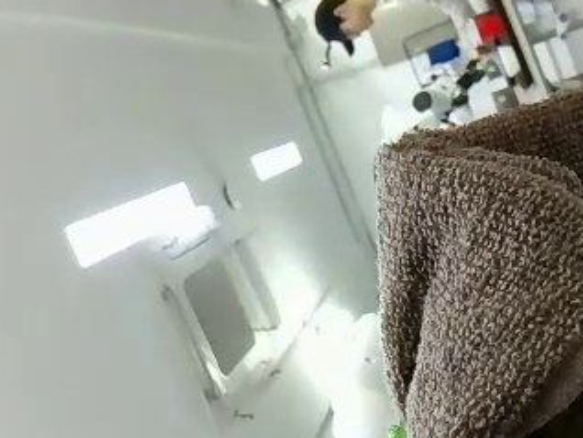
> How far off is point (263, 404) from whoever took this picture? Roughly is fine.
From the viewpoint of this photo, point (263, 404) is 3.21 m away.
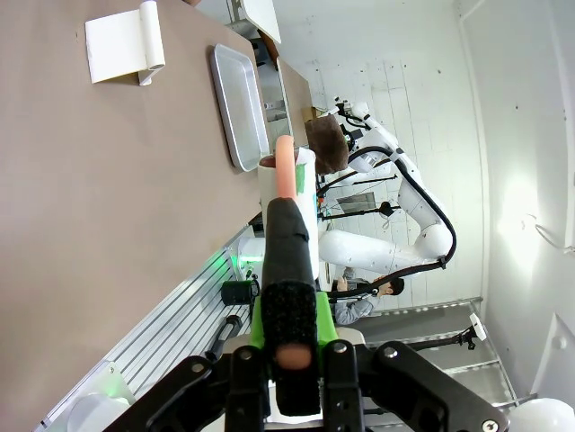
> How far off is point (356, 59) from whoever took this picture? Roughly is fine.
From the viewpoint of this photo, point (356, 59) is 3.42 m away.
